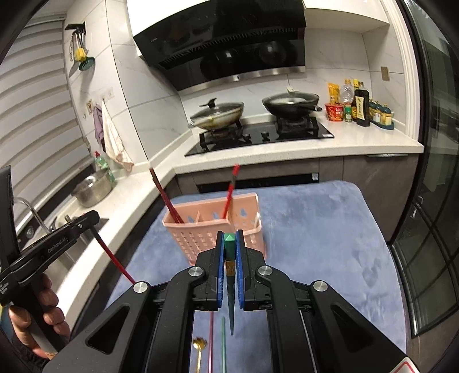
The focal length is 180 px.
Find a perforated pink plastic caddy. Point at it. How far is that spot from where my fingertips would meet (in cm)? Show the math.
Where the fingertips would meet: pixel (232, 241), depth ≈ 12.9 cm
Perforated pink plastic caddy: pixel (201, 232), depth ≈ 32.3 cm
Forward = object depth - fingertip depth = 32.3 - 12.9 = 19.4 cm
Right of the fingertips ≈ -5.6 cm
Down from the fingertips ≈ 3.8 cm
Total distance = sqrt(forward^2 + right^2 + down^2) = sqrt(19.4^2 + (-5.6)^2 + 3.8^2) = 20.5 cm
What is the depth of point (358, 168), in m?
0.659
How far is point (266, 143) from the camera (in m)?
0.792
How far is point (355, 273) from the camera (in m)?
0.272
